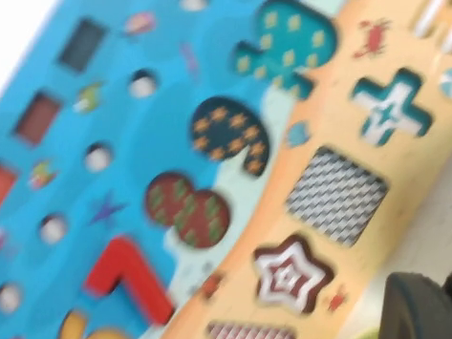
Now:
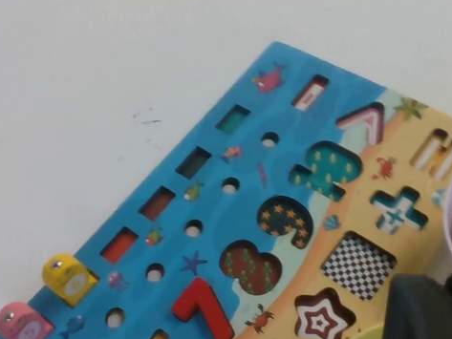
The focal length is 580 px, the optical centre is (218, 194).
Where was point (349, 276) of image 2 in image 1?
[323, 209]
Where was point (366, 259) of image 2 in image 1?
[346, 182]
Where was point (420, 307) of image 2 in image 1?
on the gripper
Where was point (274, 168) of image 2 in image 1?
[208, 46]
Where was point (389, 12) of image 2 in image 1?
out of view
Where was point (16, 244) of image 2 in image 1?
out of view
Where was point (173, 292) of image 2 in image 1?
[85, 254]
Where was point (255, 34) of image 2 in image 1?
out of view
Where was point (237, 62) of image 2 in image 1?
out of view
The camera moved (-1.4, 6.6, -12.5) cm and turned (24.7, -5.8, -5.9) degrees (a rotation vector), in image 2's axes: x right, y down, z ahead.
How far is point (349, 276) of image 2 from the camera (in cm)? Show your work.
Same point in image 1: (323, 209)
Lens distortion: small
With the camera's turn undone = (323, 209) rotated by (-24.7, 5.8, 5.9) degrees = (386, 500)
Shift in y = 500 - 276 = 224 px
Pixels from centre = 500 - 194 = 306 px
Depth = (focal length * move down - pixels from centre * move ahead) / shift = (580 * 6.6 - 306 * (-12.5)) / 224 = (3828 - (-3825)) / 224 = 7653 / 224 = 34.2 cm
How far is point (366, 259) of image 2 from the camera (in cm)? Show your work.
Same point in image 1: (346, 182)
Lens distortion: small
With the camera's turn undone = (346, 182) rotated by (-24.7, 5.8, 5.9) degrees = (412, 469)
Shift in y = 469 - 259 = 210 px
Pixels from centre = 469 - 194 = 275 px
Depth = (focal length * move down - pixels from centre * move ahead) / shift = (580 * 6.6 - 275 * (-12.5)) / 210 = (3828 - (-3437.5)) / 210 = 7265.5 / 210 = 34.6 cm
